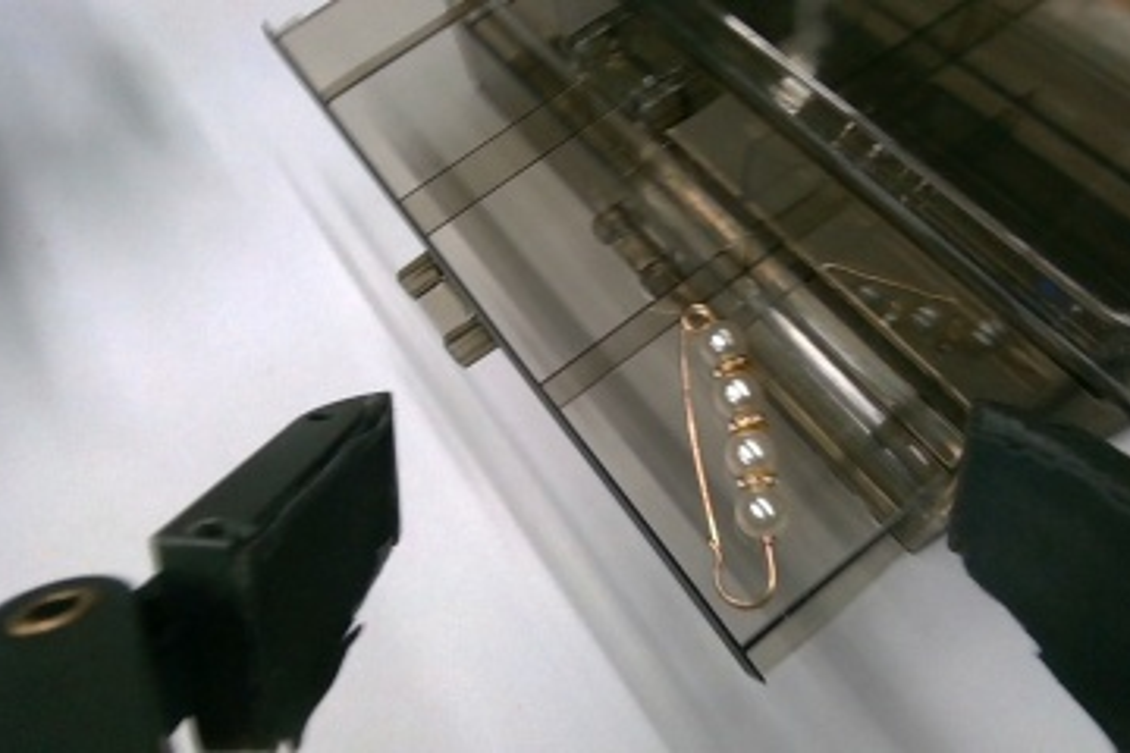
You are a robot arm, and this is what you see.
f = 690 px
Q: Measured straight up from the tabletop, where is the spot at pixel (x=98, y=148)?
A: 0.0cm
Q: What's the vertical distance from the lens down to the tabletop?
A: 19.6cm
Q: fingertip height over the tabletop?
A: 9.1cm
